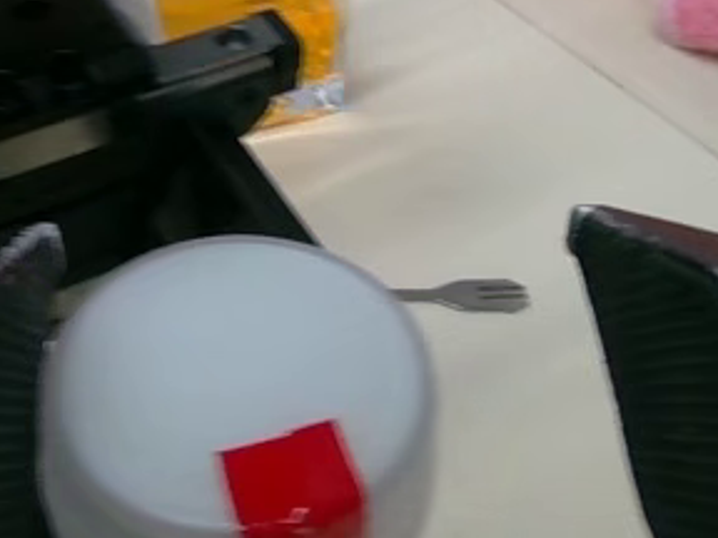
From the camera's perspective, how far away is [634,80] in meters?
0.465

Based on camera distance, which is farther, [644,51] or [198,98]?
[644,51]

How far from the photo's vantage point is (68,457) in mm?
78

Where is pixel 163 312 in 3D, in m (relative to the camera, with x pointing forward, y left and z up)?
(0.088, 0.018, -0.004)

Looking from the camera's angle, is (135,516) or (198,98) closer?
(135,516)

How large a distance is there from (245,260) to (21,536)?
3.3 cm

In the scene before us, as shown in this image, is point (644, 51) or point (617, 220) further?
point (644, 51)

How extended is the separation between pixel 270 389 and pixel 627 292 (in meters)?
0.036

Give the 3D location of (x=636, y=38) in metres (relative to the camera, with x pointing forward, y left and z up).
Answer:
(0.491, -0.134, 0.113)

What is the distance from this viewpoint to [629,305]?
96mm

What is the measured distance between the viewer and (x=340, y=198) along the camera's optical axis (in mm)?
396

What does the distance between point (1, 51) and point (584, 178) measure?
316mm

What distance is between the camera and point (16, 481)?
90 millimetres

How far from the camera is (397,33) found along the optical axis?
480mm

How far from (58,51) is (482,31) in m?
0.377

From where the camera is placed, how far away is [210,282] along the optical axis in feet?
0.297

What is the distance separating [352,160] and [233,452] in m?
0.339

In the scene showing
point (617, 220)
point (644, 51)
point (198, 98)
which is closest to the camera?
point (617, 220)

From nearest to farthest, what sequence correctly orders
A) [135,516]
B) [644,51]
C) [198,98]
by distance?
[135,516]
[198,98]
[644,51]

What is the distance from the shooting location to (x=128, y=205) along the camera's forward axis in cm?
14.7

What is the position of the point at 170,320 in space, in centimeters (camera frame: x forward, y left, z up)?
(8.7, 1.7, -0.4)

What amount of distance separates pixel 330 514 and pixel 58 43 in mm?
89

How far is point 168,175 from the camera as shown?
0.147 m
